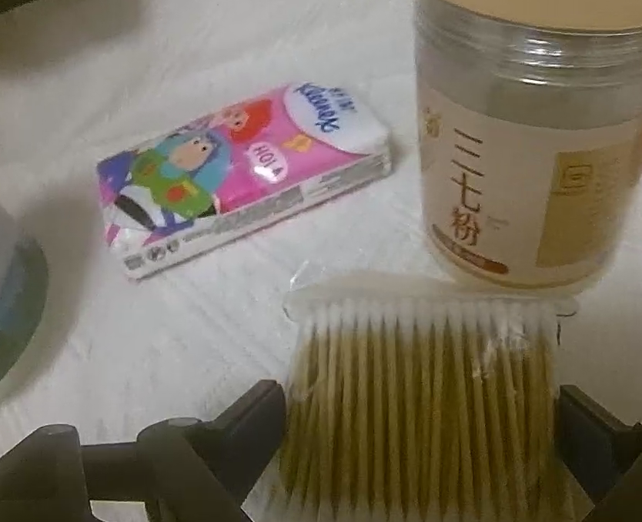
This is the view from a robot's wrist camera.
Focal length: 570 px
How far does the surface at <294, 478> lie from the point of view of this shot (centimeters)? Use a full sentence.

The surface at <294, 478> is at a depth of 13.7cm.

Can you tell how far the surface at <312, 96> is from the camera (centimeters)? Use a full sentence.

The distance between the camera and the surface at <312, 96> comes out to 23.0cm.

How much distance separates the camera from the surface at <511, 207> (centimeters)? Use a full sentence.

The distance from the camera to the surface at <511, 207> is 15.3cm.

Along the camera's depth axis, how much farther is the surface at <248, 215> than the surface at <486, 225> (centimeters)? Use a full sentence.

Measured from the camera, the surface at <248, 215> sits behind the surface at <486, 225> by 5.0cm.

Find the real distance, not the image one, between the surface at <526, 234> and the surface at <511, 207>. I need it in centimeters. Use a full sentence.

Taking depth into account, the surface at <526, 234> and the surface at <511, 207> are 1.1cm apart.

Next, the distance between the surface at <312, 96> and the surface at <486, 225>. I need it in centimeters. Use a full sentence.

The distance of the surface at <312, 96> from the surface at <486, 225> is about 10.2cm.

